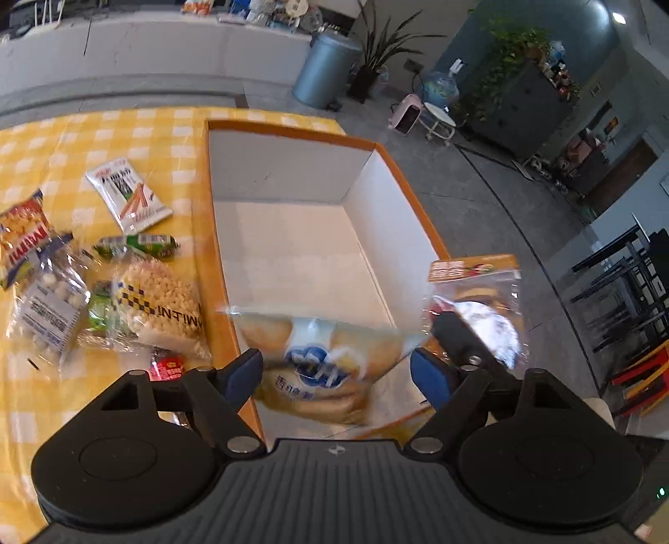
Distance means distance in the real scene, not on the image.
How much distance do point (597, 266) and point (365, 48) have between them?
9.614ft

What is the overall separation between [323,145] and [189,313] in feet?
0.74

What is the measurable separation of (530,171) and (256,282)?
3.65 metres

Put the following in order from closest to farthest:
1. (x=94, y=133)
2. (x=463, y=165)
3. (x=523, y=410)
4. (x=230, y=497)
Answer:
(x=230, y=497) → (x=523, y=410) → (x=94, y=133) → (x=463, y=165)

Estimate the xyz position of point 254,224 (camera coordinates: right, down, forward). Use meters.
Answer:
(-0.096, -0.064, 0.348)

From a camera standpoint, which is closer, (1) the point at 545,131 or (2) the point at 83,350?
(2) the point at 83,350

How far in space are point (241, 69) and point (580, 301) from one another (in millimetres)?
2538

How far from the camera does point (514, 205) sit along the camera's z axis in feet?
6.34

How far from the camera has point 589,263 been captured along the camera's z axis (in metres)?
1.94

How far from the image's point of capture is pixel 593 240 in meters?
2.96

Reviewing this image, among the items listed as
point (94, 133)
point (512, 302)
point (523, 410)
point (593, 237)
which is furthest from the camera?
point (593, 237)

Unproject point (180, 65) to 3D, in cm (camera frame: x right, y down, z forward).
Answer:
(-76.8, -104.4, 111.1)

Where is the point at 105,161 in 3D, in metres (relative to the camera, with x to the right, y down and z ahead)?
(-0.300, -0.154, 0.298)

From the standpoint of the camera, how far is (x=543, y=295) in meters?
1.44

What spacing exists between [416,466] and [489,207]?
1.90m

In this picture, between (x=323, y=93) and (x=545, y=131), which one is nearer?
(x=323, y=93)

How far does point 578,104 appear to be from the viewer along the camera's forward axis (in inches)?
84.65

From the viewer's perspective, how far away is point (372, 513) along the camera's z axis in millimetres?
43

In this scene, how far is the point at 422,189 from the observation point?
4.613 feet

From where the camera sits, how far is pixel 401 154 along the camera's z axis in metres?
1.52

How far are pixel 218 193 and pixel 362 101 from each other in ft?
5.72

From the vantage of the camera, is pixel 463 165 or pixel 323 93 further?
pixel 463 165

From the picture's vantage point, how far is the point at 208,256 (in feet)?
0.66
